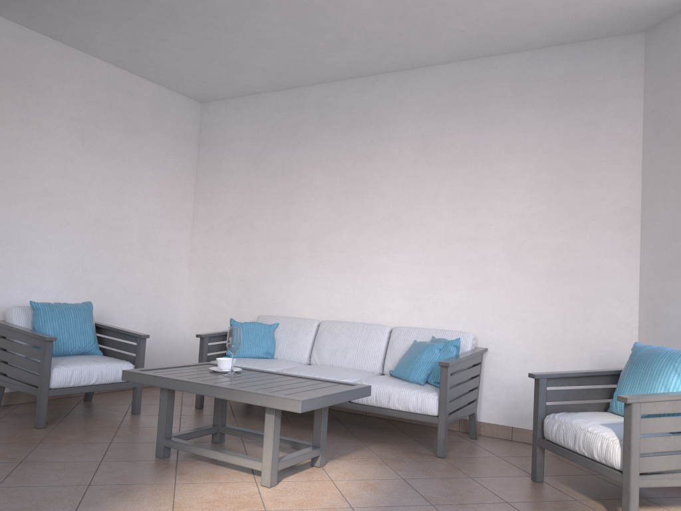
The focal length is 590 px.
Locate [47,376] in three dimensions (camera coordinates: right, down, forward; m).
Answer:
(-1.92, 0.79, 3.87)

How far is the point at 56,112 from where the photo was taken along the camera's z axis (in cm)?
478

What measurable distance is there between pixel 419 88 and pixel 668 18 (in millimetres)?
1826

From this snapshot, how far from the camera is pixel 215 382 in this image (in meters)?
3.19

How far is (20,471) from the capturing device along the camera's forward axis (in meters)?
2.98

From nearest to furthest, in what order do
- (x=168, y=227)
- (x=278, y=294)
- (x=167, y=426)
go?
(x=167, y=426) → (x=278, y=294) → (x=168, y=227)

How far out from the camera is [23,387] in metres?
3.98

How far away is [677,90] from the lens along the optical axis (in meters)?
3.74

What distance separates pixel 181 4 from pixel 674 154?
11.1 feet

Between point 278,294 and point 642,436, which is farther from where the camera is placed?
point 278,294

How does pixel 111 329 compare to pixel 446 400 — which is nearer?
pixel 446 400

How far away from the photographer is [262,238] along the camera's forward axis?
18.4 feet

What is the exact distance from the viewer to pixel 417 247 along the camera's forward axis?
477 centimetres

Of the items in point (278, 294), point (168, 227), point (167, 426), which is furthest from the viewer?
point (168, 227)

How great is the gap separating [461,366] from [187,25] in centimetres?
315

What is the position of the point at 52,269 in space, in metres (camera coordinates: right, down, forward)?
(-2.33, 0.12, 4.78)

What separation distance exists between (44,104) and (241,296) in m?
2.34

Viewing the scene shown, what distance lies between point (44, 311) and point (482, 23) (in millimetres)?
3743

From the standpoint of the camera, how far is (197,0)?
3972 millimetres

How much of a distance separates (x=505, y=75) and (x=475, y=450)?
2.77 metres

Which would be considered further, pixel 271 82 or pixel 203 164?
pixel 203 164

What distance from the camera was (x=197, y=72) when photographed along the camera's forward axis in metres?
5.29

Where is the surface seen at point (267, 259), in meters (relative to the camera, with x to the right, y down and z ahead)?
(-0.69, 0.03, 5.55)
